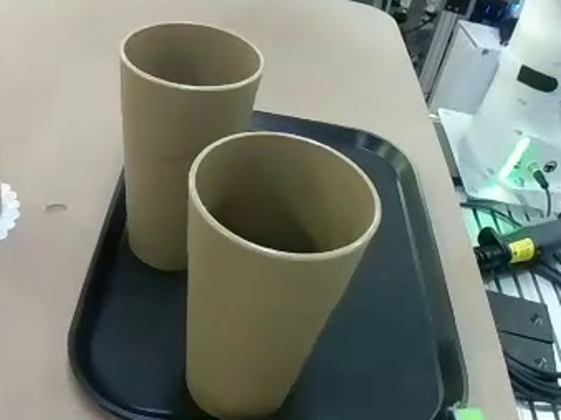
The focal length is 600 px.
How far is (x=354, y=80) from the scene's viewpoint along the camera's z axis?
73.8 cm

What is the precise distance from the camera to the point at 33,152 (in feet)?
1.625

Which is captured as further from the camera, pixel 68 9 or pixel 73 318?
pixel 68 9

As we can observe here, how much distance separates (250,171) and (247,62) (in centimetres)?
9.4

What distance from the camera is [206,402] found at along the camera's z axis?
0.327m

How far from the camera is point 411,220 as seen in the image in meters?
0.517

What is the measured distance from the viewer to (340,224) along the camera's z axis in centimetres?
28.2

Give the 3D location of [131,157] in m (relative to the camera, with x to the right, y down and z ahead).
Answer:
(-0.090, -0.032, 0.355)

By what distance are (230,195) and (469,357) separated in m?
0.232

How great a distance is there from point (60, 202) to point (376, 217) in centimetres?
29.7

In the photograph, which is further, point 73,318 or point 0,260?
point 0,260

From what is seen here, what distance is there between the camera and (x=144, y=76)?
308mm

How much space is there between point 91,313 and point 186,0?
59.1 centimetres

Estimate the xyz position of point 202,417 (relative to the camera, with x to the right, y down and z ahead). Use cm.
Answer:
(-4.5, 11.9, 33.0)

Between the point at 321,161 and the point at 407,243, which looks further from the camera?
the point at 407,243

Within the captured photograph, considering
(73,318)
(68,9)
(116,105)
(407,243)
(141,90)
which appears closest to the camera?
(141,90)

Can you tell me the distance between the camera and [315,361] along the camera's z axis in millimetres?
381

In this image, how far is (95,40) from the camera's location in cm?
67.9

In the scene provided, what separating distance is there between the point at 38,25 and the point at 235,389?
57.1cm

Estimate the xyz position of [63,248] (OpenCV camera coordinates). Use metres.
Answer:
(-0.157, 0.027, 0.417)

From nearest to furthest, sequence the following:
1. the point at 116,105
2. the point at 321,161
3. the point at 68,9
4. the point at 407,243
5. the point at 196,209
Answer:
the point at 196,209, the point at 321,161, the point at 407,243, the point at 116,105, the point at 68,9

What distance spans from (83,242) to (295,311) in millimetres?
226

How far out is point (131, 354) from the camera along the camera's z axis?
1.155 feet
